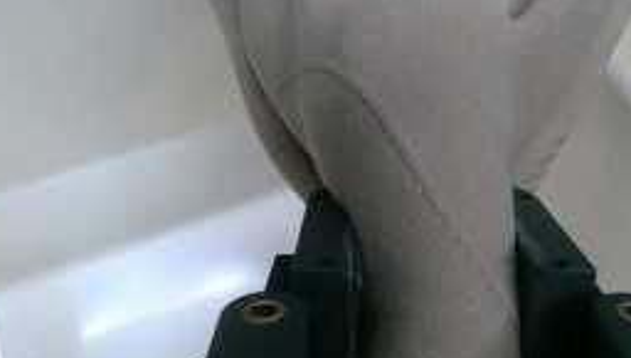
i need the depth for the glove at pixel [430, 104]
0.086 metres

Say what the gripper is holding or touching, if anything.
The gripper is holding a soft, greyish-beige fabric item with a stitched seam that looks like a glove.

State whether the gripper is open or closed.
The gripper is partly open, with its jaws on either side of something between them.

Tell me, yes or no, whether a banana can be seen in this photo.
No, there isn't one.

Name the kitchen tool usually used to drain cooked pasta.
A colander.

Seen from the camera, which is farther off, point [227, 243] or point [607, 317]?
point [227, 243]

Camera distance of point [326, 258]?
0.081 metres

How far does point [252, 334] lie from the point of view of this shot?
0.068 metres

